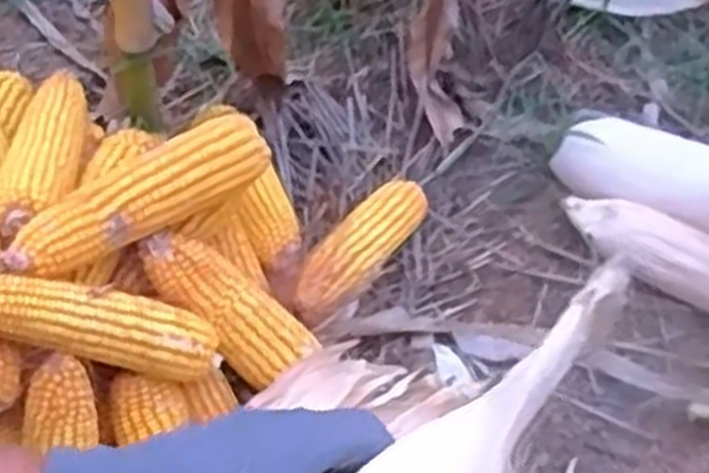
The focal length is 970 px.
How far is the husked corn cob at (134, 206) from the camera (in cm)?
74.0
